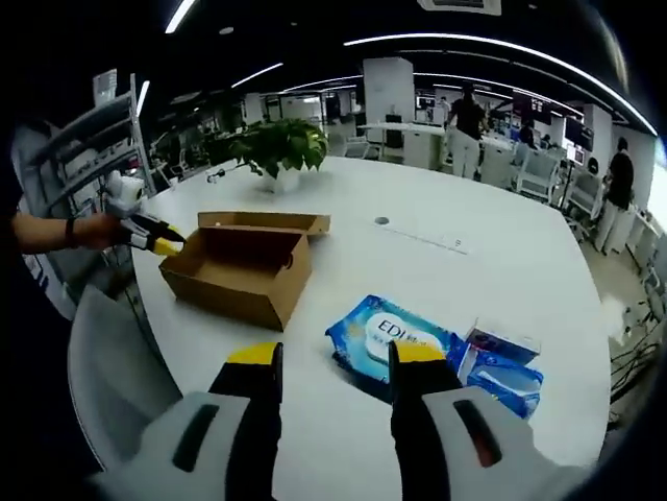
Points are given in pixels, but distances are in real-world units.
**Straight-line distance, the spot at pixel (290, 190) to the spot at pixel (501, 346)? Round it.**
82 cm

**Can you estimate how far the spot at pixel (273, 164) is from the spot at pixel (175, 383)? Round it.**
66 cm

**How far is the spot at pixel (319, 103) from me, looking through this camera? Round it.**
496 cm

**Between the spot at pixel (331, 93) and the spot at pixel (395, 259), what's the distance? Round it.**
590 cm

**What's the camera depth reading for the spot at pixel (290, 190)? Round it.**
84 cm

